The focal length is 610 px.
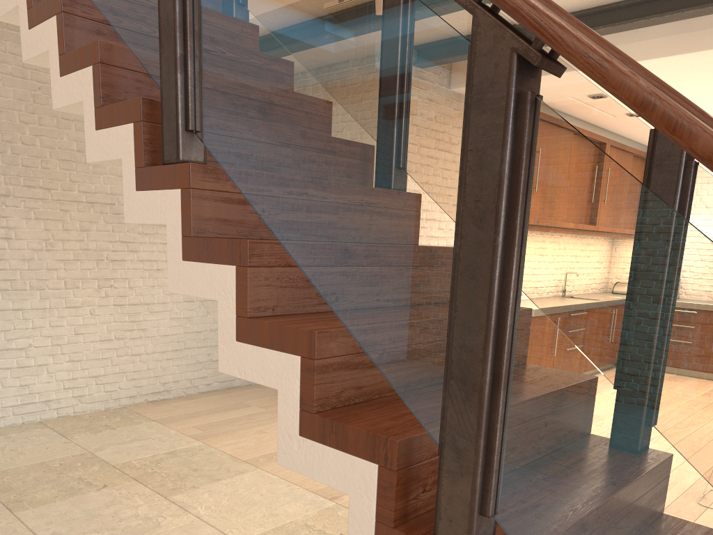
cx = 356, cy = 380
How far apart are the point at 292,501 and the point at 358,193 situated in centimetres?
256

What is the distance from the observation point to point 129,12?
5.85 feet

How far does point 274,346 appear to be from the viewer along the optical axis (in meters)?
1.45

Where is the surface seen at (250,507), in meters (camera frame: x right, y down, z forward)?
(-0.60, 0.72, 3.45)

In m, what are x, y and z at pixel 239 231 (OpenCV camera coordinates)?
(-0.33, -0.43, 1.74)

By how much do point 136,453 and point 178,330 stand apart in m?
1.68

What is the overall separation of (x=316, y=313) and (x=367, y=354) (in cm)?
41

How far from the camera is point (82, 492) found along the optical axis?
3546 mm

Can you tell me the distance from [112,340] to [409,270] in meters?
4.50

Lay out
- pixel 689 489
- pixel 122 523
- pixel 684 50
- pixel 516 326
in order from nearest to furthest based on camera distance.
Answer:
1. pixel 689 489
2. pixel 516 326
3. pixel 122 523
4. pixel 684 50

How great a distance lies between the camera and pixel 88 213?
4807mm

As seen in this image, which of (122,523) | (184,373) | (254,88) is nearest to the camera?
(254,88)

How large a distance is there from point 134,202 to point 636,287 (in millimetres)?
1464

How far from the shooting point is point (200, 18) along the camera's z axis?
1.55 m

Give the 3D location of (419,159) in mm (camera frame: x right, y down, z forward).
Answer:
(119, -418, 1149)

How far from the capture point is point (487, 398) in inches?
42.6

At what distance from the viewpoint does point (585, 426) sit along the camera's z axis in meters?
0.99

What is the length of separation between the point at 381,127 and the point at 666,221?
1.91 feet

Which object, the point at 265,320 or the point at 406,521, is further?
the point at 265,320

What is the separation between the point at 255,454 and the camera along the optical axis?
4289 millimetres

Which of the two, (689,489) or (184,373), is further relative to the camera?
(184,373)

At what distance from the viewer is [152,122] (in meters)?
1.75
